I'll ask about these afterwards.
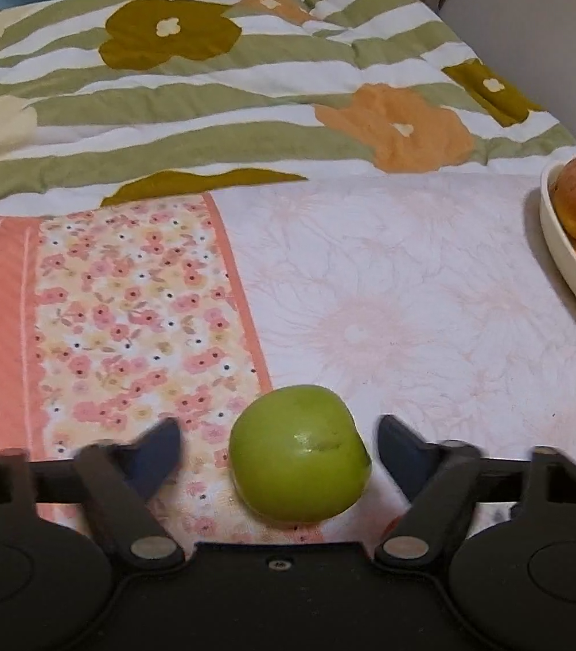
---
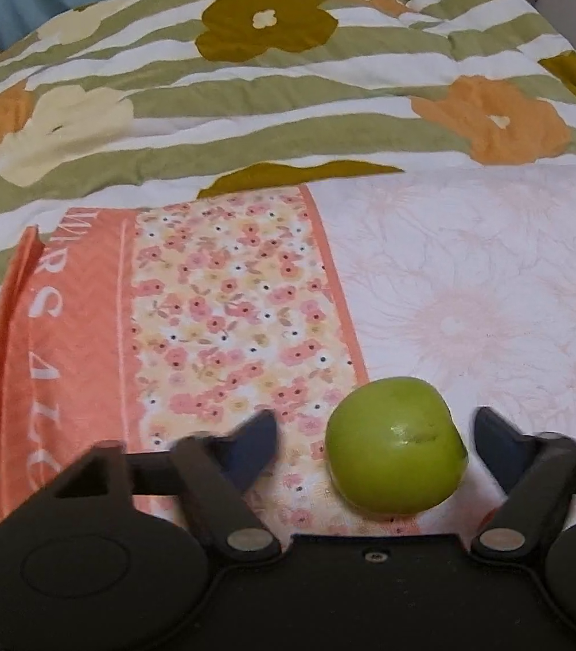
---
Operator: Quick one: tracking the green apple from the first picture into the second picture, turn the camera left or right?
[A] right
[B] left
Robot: A
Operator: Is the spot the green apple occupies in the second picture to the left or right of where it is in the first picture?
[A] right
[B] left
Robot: A
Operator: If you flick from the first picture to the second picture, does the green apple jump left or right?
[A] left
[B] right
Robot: B
